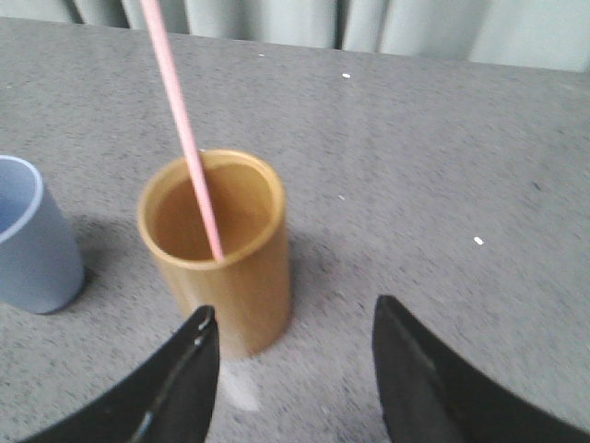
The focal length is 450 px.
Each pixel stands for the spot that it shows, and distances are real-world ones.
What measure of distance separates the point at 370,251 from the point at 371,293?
0.127 ft

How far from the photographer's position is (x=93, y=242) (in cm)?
38.8

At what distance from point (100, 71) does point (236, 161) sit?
0.355m

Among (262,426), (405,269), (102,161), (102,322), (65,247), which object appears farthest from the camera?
(102,161)

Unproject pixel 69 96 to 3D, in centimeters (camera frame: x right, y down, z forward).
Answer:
(-24.8, -12.7, 51.0)

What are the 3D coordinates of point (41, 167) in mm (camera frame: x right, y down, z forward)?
(-242, -42, 443)

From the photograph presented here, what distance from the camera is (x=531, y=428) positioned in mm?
61

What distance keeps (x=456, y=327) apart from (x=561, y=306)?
84 millimetres

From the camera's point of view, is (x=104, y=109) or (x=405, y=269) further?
(x=104, y=109)

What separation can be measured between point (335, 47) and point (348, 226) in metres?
0.285

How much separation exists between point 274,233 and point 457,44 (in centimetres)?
44.4

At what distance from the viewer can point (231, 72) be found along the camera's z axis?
535 mm

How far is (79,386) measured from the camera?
0.314 m

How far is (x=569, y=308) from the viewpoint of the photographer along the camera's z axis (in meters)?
0.347

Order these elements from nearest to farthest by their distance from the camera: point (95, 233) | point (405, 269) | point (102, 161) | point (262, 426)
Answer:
point (262, 426) → point (405, 269) → point (95, 233) → point (102, 161)

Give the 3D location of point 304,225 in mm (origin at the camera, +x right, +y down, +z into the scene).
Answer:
(11, 13, 398)

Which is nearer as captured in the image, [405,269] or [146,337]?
[146,337]

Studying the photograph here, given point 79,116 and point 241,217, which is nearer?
point 241,217

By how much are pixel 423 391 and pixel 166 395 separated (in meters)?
0.042

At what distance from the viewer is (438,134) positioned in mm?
468

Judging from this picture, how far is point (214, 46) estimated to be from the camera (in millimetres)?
569

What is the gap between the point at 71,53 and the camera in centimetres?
56.2

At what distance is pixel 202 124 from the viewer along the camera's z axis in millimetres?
481
